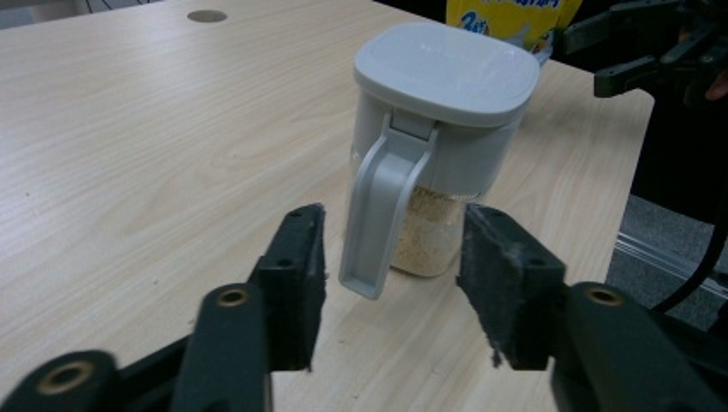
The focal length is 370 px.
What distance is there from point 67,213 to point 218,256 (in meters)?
0.098

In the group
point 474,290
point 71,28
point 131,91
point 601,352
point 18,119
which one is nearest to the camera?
point 601,352

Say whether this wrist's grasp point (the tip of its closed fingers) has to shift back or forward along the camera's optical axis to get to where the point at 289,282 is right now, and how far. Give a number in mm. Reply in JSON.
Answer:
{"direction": "back", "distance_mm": 40}

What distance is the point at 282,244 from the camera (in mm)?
83

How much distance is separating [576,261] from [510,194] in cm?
6.6

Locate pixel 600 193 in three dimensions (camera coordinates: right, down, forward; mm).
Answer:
(190, -11, 298)

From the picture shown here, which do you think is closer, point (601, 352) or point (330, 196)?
point (601, 352)

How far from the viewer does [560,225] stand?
265mm

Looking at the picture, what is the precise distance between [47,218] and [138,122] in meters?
0.107

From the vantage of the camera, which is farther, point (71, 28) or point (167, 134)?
point (71, 28)

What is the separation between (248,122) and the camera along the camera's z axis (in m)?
0.313

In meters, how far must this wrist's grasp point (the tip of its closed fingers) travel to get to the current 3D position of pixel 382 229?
0.043

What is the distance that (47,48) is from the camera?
36.4cm

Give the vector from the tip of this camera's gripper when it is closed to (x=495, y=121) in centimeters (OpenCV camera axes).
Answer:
(4.0, -4.0, 2.6)

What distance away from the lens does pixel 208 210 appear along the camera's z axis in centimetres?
23.7

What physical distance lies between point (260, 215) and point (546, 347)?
19.5 centimetres

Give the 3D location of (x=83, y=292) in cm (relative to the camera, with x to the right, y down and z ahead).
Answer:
(-14.2, 4.4, 18.7)

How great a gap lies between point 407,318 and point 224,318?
148mm

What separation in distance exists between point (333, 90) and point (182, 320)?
0.262 metres

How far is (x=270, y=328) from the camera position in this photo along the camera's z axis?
76mm

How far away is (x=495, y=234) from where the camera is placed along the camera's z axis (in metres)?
0.086

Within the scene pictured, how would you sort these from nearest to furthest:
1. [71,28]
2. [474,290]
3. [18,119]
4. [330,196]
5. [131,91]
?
[474,290] < [330,196] < [18,119] < [131,91] < [71,28]

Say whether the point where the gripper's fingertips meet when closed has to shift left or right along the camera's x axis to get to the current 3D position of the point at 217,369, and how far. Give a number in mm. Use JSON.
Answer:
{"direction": "left", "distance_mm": 31}

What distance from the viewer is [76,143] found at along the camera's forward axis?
0.268 m

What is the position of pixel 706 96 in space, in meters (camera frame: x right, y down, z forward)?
(0.277, -0.089, 0.300)

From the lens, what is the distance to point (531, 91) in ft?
0.498

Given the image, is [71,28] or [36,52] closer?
[36,52]
